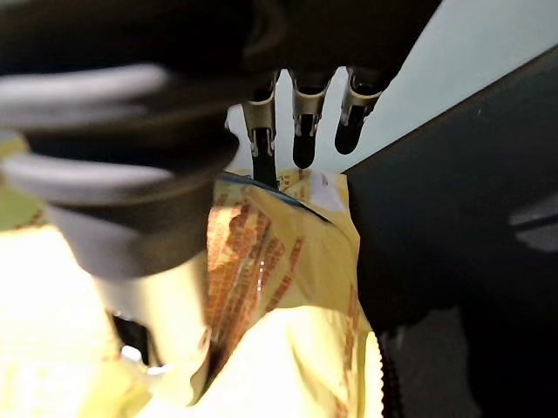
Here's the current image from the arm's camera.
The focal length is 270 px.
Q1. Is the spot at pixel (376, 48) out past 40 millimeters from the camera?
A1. Yes.

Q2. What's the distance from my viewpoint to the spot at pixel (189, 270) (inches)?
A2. 3.0

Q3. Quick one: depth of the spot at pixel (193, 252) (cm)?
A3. 7.5

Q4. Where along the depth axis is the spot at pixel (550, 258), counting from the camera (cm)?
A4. 14.8

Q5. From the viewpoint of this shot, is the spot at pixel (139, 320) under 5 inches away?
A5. Yes.

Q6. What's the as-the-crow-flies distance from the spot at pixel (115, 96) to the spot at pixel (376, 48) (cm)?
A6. 5.7

